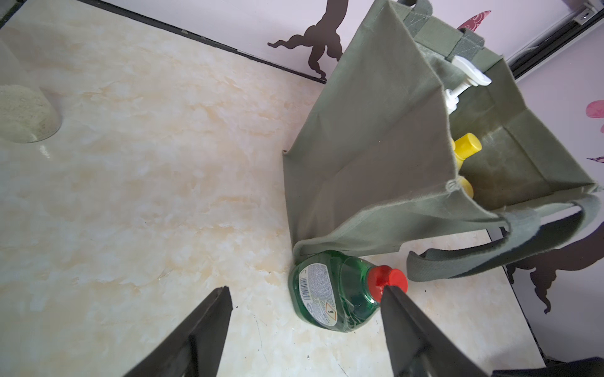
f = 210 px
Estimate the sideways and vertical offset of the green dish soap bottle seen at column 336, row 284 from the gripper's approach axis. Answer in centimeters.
3.5 centimeters right, then 11.0 centimeters down
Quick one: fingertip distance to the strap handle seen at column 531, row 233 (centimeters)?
15.9 centimeters
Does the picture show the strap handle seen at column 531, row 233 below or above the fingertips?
Above
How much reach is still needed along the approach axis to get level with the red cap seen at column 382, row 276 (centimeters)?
6.7 centimeters
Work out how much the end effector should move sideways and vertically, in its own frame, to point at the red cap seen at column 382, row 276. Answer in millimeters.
69 millimeters right, then 66 millimeters down
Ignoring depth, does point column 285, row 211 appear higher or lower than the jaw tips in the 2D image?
Higher
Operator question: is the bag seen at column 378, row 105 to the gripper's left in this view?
No
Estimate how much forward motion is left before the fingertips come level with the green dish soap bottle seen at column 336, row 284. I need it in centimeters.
9.5 centimeters
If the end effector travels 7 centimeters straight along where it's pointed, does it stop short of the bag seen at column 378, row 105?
Yes
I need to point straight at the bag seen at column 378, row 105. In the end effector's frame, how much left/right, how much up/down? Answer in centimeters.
7.8 centimeters right, then 5.4 centimeters up
